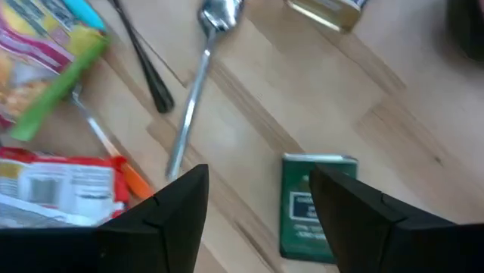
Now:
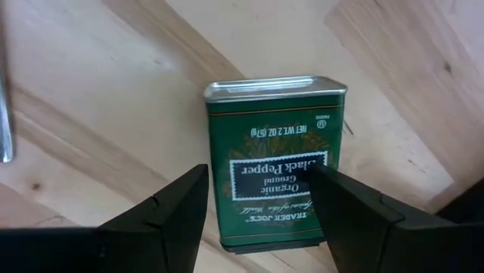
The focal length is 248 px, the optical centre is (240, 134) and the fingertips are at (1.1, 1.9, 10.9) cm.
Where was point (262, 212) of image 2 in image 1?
[307, 230]
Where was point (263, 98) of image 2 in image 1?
[313, 161]
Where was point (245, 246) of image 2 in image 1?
[293, 254]
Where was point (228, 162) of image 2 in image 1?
[289, 193]
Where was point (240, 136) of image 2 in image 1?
[298, 178]
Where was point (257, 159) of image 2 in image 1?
[306, 193]
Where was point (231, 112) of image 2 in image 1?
[295, 165]
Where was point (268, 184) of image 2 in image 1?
[311, 210]
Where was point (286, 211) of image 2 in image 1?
[322, 231]
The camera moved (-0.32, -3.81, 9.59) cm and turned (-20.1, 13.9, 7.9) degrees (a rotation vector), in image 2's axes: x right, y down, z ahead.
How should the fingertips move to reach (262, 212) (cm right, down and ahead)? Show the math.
Match in image 1: (307, 230)
Lens distortion: small
Corrected for the turn = (307, 230) rotated by (20.1, -13.9, -7.9) degrees = (248, 132)
Shift in y = 132 - 212 = -80 px
Pixels from centre = 132 - 134 = -2 px
Depth = (focal length * move down - pixels from centre * move ahead) / shift = (248 * (-3.81) - (-2) * 9.59) / (-80) = (-944.88 - (-19.18)) / (-80) = -925.7 / (-80) = 11.6 cm
Right of the camera = (x - centre x) * depth / focal length = (262 - 240) * 11.6 / 248 = 1.0 cm
Down from the camera = (y - centre y) * depth / focal length = (212 - 134) * 11.6 / 248 = 3.6 cm
From the fingertips = (right, down, depth) - fingertips = (1.0, 3.6, 11.6) - (1.1, 1.9, 10.9) = (-0.1, 1.7, 0.7) cm
Between the fingers? no
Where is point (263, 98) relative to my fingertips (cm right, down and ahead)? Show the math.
Match in image 1: (313, 161)
Lens distortion: small
Corrected for the turn = (313, 161) rotated by (20.1, -13.9, -7.9) degrees = (249, 67)
Shift in y = 67 - 98 = -31 px
Pixels from centre = 67 - 134 = -67 px
Depth = (focal length * move down - pixels from centre * move ahead) / shift = (248 * (-3.81) - (-67) * 9.59) / (-31) = (-944.88 - (-642.53)) / (-31) = -302.35 / (-31) = 9.8 cm
Right of the camera = (x - centre x) * depth / focal length = (263 - 240) * 9.8 / 248 = 0.9 cm
Down from the camera = (y - centre y) * depth / focal length = (98 - 134) * 9.8 / 248 = -1.4 cm
From the fingertips = (right, down, depth) - fingertips = (0.9, -1.4, 9.8) - (1.1, 1.9, 10.9) = (-0.2, -3.3, -1.1) cm
Between the fingers? no
